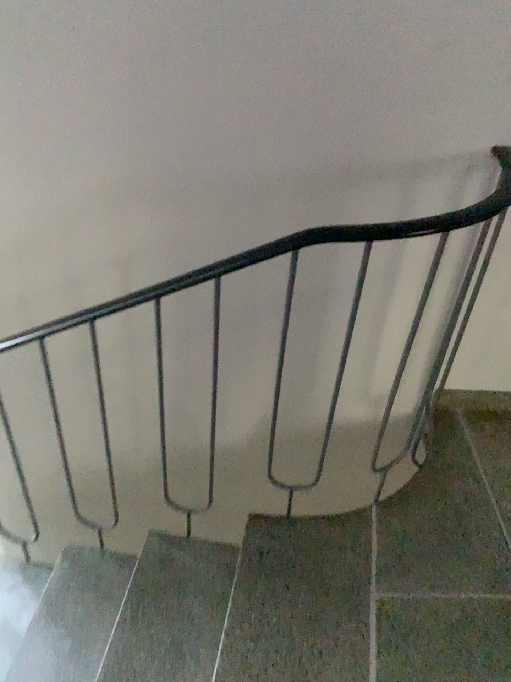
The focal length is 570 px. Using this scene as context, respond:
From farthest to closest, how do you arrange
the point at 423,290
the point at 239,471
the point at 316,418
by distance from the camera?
the point at 239,471 > the point at 316,418 > the point at 423,290

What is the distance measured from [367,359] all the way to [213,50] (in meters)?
1.06

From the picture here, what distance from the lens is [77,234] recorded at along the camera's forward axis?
5.30 ft

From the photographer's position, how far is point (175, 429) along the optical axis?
82.8 inches

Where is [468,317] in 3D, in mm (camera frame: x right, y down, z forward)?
(665, -52, 1766)

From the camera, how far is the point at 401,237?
117 centimetres

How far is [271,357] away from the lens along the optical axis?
6.20 ft

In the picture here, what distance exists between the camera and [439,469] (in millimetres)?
1824

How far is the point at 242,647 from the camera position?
1.38 metres

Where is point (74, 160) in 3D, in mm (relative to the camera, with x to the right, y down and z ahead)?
(-469, -452, 1479)

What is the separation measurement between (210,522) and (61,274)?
4.27 ft

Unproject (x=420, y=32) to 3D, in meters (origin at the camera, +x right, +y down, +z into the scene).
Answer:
(0.38, -0.69, 1.30)

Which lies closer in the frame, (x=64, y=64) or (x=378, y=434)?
(x=64, y=64)

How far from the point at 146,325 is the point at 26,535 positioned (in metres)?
1.24

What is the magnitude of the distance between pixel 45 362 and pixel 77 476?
61 cm

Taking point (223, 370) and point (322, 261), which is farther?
point (223, 370)

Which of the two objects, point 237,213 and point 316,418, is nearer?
point 237,213

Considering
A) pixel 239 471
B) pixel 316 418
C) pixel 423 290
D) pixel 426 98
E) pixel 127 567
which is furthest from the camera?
pixel 239 471

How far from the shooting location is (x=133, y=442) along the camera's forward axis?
7.05 feet

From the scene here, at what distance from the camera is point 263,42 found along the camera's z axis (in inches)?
51.8

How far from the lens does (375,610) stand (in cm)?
144

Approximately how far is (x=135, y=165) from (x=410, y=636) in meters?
1.38

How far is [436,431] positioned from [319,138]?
1123 millimetres
